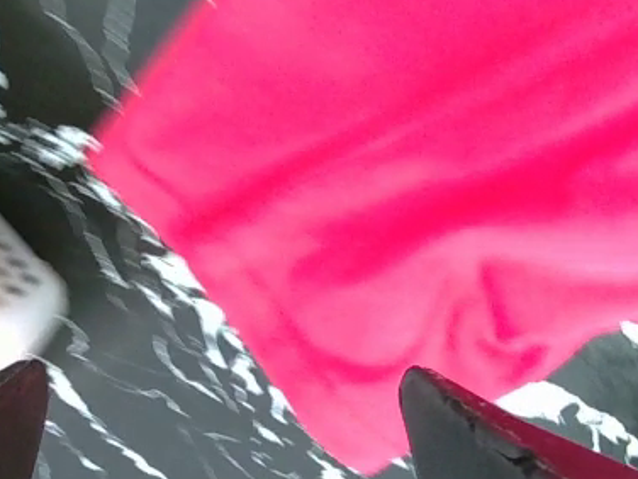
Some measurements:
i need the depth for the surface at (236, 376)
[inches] Close to 11.6 inches.
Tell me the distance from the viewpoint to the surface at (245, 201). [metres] 0.254 metres from the camera.
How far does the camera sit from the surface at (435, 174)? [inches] 8.8 inches.
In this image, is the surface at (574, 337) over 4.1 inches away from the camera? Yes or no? Yes
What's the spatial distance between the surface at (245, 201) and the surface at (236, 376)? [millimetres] Somewhere around 87 millimetres.
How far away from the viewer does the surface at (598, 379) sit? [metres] It's 0.234 metres away.
